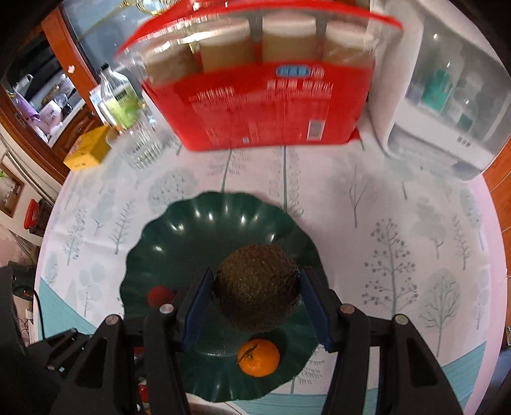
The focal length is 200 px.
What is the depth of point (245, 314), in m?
0.103
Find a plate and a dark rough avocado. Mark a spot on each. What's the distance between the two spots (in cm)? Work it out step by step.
Plate: pixel (192, 233), depth ~ 22.9 cm
Dark rough avocado: pixel (258, 287), depth ~ 10.3 cm
Gap in the image plane ~ 8.2 cm
Depth gap = 22.9 - 10.3 = 12.6 cm
Total distance = sqrt(gap in the image plane**2 + depth gap**2) = sqrt(8.2**2 + 12.6**2) = 15.0 cm
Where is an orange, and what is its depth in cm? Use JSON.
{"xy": [259, 358], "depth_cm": 14.1}
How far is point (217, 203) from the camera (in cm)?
22.8
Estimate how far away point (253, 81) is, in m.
0.169
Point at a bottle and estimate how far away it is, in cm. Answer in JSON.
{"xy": [120, 96], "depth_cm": 27.3}
